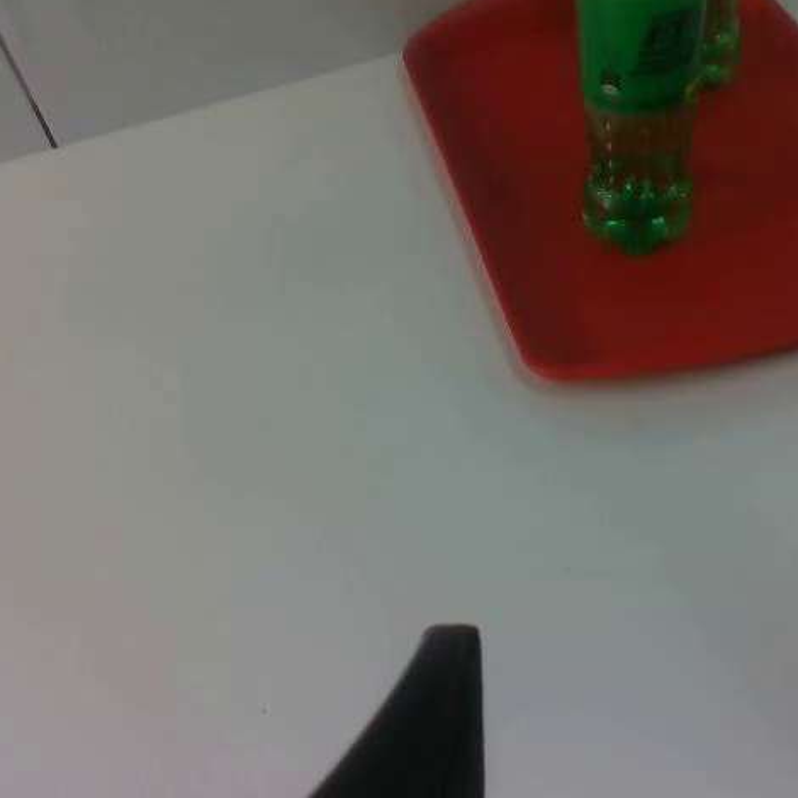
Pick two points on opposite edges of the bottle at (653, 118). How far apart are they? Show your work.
Real size ≈ 5.4 cm
Opposite edges: (586, 118), (693, 118)
Apparent size = 693 - 586 = 107 px
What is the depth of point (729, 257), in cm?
57.7
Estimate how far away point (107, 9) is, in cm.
65.0
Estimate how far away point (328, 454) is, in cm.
51.7
